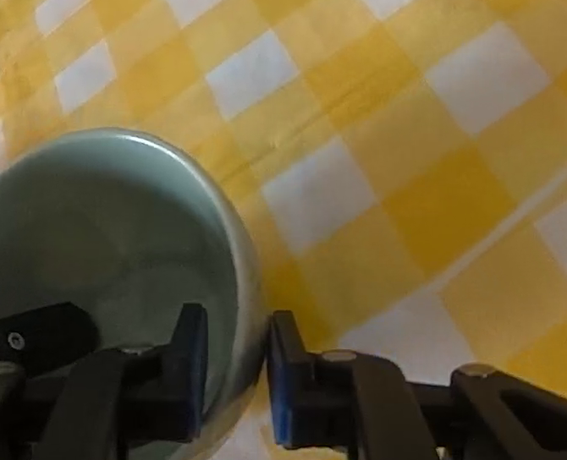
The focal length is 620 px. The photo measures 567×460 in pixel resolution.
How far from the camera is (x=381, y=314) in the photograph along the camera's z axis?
7.05 inches

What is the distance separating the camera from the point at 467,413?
0.083 metres

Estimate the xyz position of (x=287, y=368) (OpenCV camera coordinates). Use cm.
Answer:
(0.1, 2.3, 10.4)

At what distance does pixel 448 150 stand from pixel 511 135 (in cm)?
2.0

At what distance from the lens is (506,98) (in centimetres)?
18.2

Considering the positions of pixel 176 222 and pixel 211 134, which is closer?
pixel 176 222

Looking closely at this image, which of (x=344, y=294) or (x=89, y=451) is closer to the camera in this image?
(x=89, y=451)

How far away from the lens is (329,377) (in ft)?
0.328

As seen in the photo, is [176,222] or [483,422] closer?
[483,422]

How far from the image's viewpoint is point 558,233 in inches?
6.46

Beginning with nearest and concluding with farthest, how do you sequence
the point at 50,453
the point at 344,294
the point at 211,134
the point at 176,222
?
1. the point at 50,453
2. the point at 176,222
3. the point at 344,294
4. the point at 211,134

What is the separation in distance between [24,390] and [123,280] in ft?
0.284

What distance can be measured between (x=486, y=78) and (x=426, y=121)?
24mm

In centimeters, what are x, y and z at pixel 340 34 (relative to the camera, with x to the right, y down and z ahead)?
(2.1, -6.8, 21.5)

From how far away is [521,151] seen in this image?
0.176 m

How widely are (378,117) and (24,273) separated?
11.7 centimetres

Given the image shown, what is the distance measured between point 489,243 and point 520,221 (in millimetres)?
11

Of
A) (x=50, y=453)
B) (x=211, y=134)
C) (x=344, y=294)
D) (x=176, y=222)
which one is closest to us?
(x=50, y=453)

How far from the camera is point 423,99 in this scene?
19.4 cm

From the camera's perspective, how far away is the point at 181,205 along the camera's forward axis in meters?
0.156

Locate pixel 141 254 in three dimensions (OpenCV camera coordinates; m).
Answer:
(-0.038, 0.007, 0.170)

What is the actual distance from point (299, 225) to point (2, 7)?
9.22 inches

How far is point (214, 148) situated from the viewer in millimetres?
222
